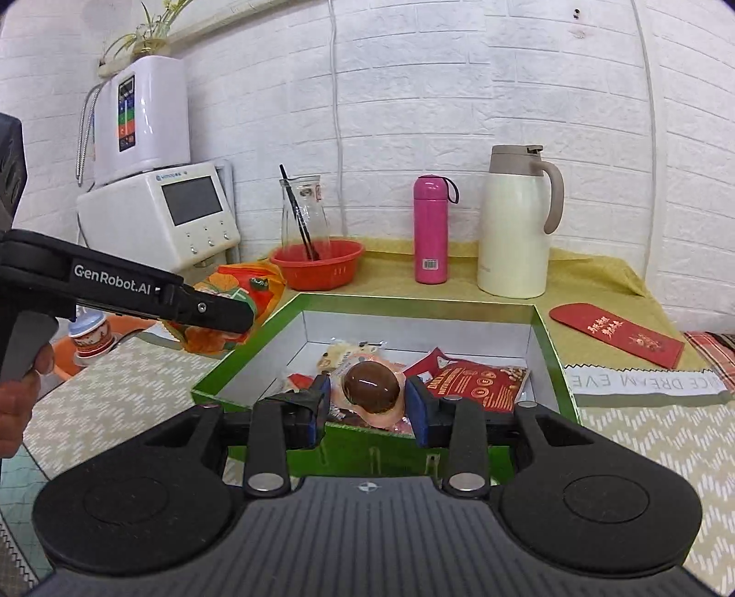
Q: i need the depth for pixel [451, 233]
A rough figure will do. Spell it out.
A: Sixty-seven centimetres
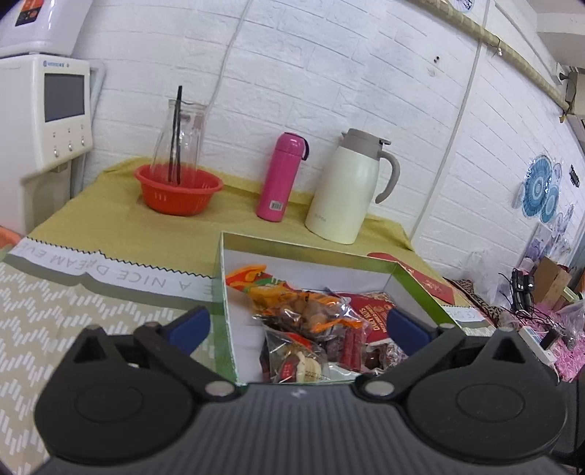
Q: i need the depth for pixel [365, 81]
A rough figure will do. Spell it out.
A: Fifty-eight centimetres
